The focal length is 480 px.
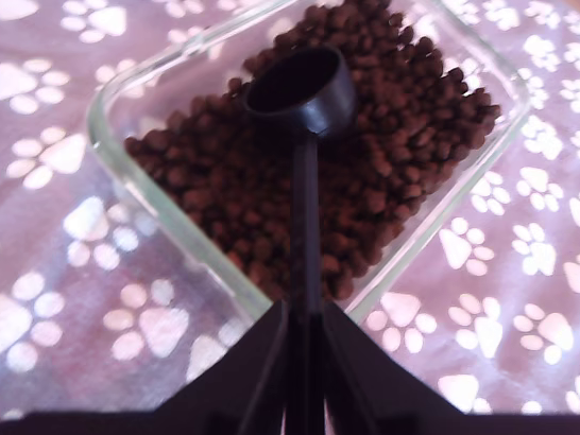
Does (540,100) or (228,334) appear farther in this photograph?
(540,100)

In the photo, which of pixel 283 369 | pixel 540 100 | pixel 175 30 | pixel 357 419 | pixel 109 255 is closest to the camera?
pixel 357 419

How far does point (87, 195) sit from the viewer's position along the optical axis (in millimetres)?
207

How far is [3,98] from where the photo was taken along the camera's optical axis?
0.218 m

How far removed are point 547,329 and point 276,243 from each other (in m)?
0.166

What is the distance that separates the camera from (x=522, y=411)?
228 millimetres

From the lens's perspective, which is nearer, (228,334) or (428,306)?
(228,334)

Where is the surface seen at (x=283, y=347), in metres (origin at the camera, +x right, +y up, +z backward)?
(-0.002, -0.030, -0.111)

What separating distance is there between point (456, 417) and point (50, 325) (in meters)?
0.169

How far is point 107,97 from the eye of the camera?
0.163 m

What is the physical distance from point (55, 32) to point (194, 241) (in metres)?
0.160

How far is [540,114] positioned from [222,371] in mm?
319

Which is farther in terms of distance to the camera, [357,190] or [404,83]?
[404,83]

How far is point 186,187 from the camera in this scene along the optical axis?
0.185 metres

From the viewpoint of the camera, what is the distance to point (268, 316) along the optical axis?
118 mm

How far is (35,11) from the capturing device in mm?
244

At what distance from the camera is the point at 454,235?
263 millimetres

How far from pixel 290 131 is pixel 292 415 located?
108 millimetres

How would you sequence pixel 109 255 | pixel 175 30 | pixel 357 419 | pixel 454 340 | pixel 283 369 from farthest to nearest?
pixel 175 30 → pixel 454 340 → pixel 109 255 → pixel 283 369 → pixel 357 419

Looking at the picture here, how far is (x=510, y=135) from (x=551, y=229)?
0.096 metres

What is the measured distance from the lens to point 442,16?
9.62 inches

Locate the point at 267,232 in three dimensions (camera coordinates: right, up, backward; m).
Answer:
(-0.009, -0.006, -0.186)

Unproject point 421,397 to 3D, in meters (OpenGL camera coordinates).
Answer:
(0.022, -0.031, -0.082)
